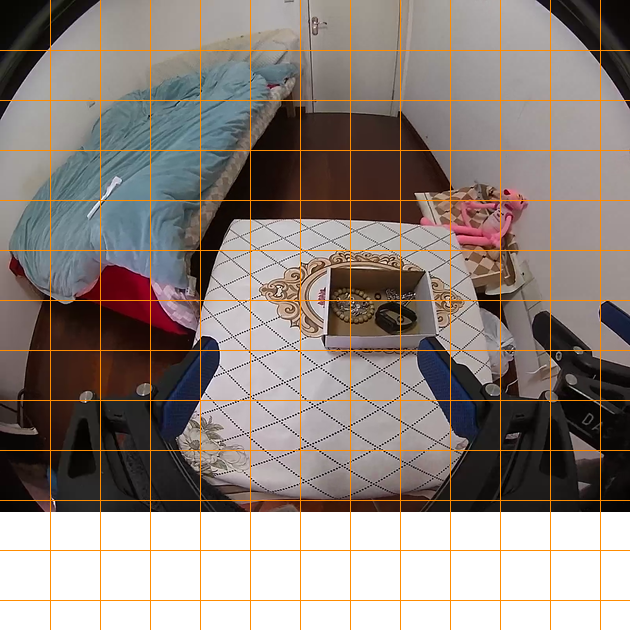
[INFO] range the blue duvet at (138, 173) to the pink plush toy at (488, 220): 1166 mm
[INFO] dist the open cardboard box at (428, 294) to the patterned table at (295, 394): 277 mm
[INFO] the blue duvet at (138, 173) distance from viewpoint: 455 mm
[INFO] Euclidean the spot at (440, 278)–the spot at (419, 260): 62 mm
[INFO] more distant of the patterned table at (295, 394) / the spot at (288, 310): the spot at (288, 310)
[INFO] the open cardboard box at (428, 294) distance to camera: 379 mm
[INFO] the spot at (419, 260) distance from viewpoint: 496 mm
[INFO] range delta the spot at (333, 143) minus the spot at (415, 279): 1245 mm
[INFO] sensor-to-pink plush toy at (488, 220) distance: 761 mm
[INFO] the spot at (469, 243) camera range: 797 mm
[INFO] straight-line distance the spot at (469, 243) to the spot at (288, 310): 753 mm
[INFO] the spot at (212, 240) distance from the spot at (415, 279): 1015 mm
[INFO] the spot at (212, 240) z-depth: 1131 mm
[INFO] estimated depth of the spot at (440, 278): 468 mm
